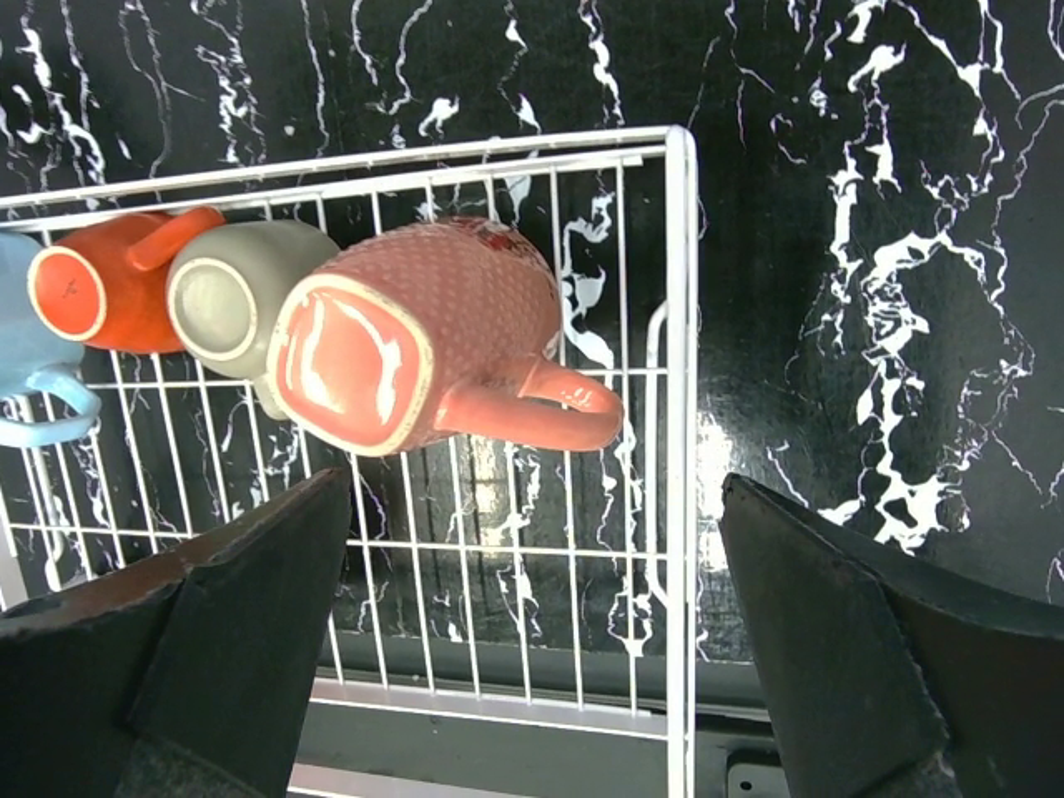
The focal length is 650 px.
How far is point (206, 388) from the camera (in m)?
0.377
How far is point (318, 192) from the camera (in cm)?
28.8
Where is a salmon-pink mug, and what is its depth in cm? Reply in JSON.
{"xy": [419, 339], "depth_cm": 17.6}
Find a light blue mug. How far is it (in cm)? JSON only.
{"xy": [39, 361], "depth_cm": 30.9}
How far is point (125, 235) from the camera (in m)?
0.268
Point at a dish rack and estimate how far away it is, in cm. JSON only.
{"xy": [83, 511], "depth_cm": 42.5}
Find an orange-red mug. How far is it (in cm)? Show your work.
Pixel: (97, 283)
Edges: (123, 215), (132, 351)
Span in pixels = √((132 − 123)² + (351 − 215)²) = 136 px
Real span ≈ 5.8 cm
Depth = focal length × real span ÷ span in pixels = 650 × 5.8 ÷ 136 = 27.7 cm
